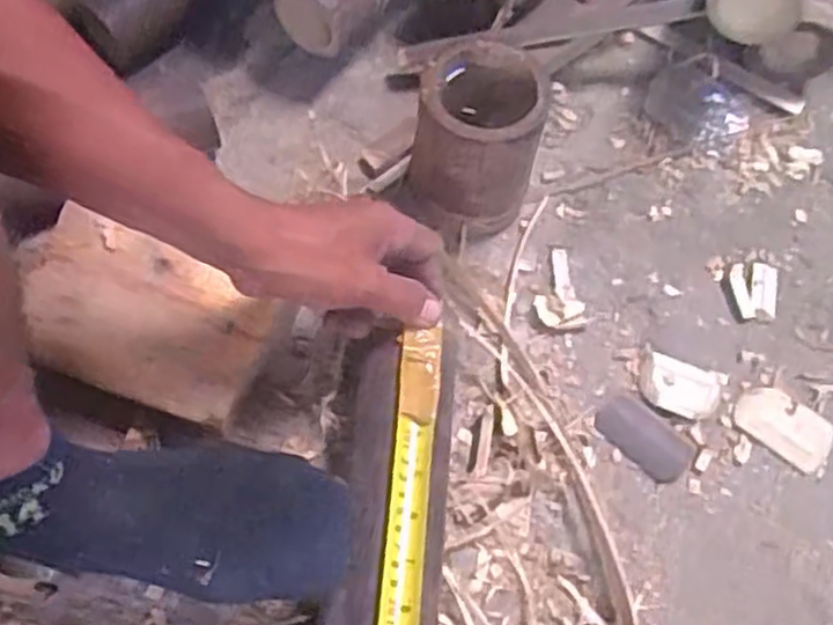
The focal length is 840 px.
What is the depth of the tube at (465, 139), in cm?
59.1
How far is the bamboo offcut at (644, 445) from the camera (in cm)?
58.3
